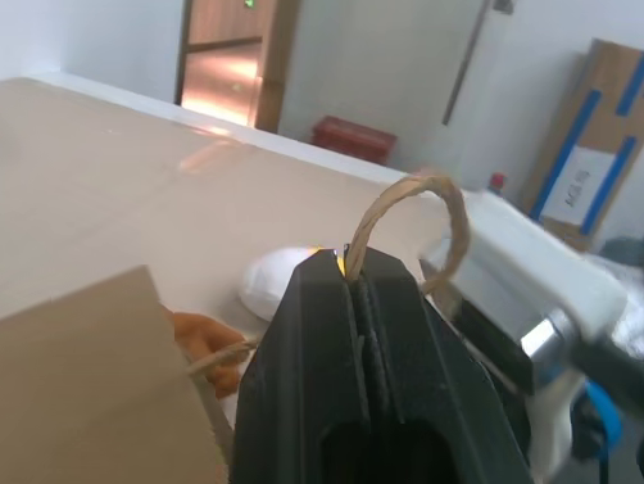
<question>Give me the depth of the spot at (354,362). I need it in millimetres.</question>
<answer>The distance between the lens and the spot at (354,362) is 62mm.</answer>
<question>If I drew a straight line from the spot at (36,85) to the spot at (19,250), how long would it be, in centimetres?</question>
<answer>The spot at (36,85) and the spot at (19,250) are 50.8cm apart.</answer>
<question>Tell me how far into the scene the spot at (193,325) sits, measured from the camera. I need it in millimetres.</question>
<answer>The spot at (193,325) is at a depth of 309mm.</answer>
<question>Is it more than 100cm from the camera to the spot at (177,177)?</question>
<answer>no</answer>
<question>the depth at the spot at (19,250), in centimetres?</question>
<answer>The camera sees the spot at (19,250) at a depth of 38.9cm.</answer>
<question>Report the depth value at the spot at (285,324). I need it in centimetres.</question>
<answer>Seen from the camera, the spot at (285,324) lies at a depth of 6.8cm.</answer>
